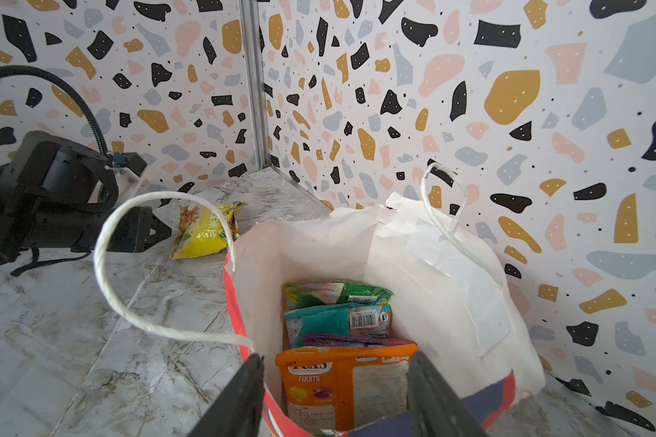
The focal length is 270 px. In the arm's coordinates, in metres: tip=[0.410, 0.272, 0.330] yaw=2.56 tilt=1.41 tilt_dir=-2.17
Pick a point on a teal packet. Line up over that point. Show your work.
Teal packet: pixel (349, 319)
Where the gripper would land: (328, 427)
Gap right in the image ≈ 0.030 m
Gap up in the image ≈ 0.149 m
Image right, in the arm's axes = (cos(yaw), sin(yaw)) = (cos(2.56), sin(2.56)) = (-0.836, 0.549)
Image up, in the arm's axes = (-sin(yaw), cos(yaw)) = (-0.549, -0.836)
Move = gap right × image right + gap up × image up = 0.030 × (-0.836, 0.549) + 0.149 × (-0.549, -0.836) = (-0.107, -0.108) m
New position = tip + move = (0.410, 0.272) + (-0.107, -0.108) = (0.303, 0.164) m
Length of the move = √((-0.107)² + (-0.108)²) = 0.152 m
Lined up already (within 0.02 m)? 0.152 ≥ 0.02, so no
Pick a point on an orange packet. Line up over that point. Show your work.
Orange packet: pixel (344, 386)
Where the gripper would land: (328, 427)
Gap right in the image ≈ 0.021 m
Gap up in the image ≈ 0.071 m
Image right, in the arm's axes = (cos(yaw), sin(yaw)) = (cos(2.56), sin(2.56)) = (-0.836, 0.549)
Image up, in the arm's axes = (-sin(yaw), cos(yaw)) = (-0.549, -0.836)
Move = gap right × image right + gap up × image up = 0.021 × (-0.836, 0.549) + 0.071 × (-0.549, -0.836) = (-0.057, -0.048) m
New position = tip + move = (0.410, 0.272) + (-0.057, -0.048) = (0.353, 0.224) m
Length of the move = √((-0.057)² + (-0.048)²) = 0.075 m
Lined up already (within 0.02 m)? 0.075 ≥ 0.02, so no
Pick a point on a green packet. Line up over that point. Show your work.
Green packet: pixel (304, 296)
Where the gripper would land: (328, 427)
Gap right in the image ≈ -0.026 m
Gap up in the image ≈ 0.164 m
Image right, in the arm's axes = (cos(yaw), sin(yaw)) = (cos(2.56), sin(2.56)) = (-0.836, 0.549)
Image up, in the arm's axes = (-sin(yaw), cos(yaw)) = (-0.549, -0.836)
Move = gap right × image right + gap up × image up = -0.026 × (-0.836, 0.549) + 0.164 × (-0.549, -0.836) = (-0.068, -0.151) m
New position = tip + move = (0.410, 0.272) + (-0.068, -0.151) = (0.342, 0.121) m
Length of the move = √((-0.068)² + (-0.151)²) = 0.166 m
Lined up already (within 0.02 m)? 0.166 ≥ 0.02, so no
